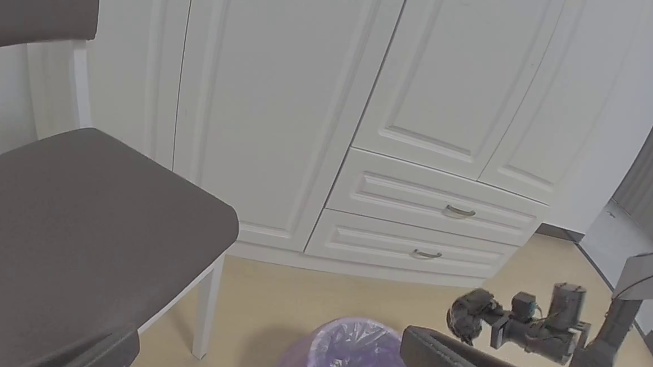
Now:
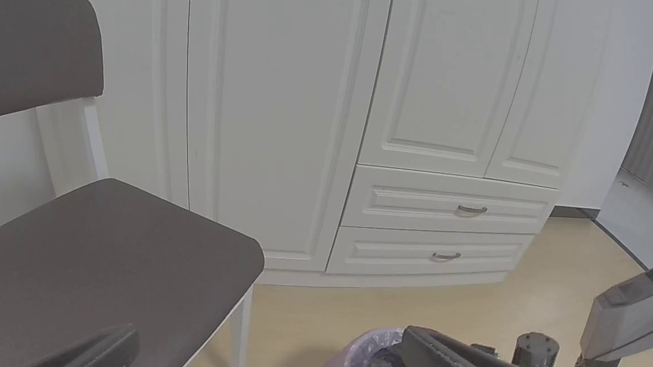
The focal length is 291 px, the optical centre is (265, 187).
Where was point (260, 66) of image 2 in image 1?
[264, 30]
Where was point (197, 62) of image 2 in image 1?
[199, 17]
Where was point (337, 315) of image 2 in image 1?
[310, 298]
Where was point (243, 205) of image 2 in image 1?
[229, 173]
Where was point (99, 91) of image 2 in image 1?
[91, 34]
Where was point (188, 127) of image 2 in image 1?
[181, 84]
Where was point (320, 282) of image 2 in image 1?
[297, 262]
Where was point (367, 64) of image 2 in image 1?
[376, 45]
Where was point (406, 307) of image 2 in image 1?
[380, 299]
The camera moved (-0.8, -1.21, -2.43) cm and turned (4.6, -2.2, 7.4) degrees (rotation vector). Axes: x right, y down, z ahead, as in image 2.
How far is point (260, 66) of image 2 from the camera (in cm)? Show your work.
In image 1: (264, 30)
Lens distortion: too large to triangulate
Depth: about 56.9 cm
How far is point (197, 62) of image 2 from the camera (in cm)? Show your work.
In image 1: (199, 17)
Lens distortion: too large to triangulate
Depth: about 56.1 cm
